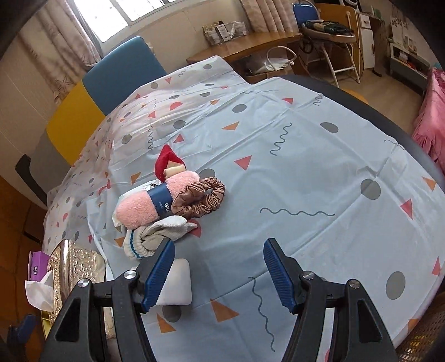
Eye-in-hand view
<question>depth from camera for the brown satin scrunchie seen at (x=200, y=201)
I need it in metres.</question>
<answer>About 0.22 metres from the camera.</answer>
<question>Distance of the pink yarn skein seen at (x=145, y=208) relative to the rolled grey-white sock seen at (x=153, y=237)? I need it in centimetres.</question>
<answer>That's roughly 4 centimetres.</answer>
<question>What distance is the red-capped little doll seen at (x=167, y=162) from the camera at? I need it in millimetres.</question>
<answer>About 264 millimetres from the camera.</answer>
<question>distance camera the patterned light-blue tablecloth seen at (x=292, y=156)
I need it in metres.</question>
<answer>Looks like 0.22 metres.</answer>
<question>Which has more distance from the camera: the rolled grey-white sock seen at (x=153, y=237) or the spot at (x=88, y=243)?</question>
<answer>That's the spot at (x=88, y=243).</answer>
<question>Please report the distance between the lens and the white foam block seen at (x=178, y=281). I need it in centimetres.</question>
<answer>The camera is 18 centimetres from the white foam block seen at (x=178, y=281).</answer>
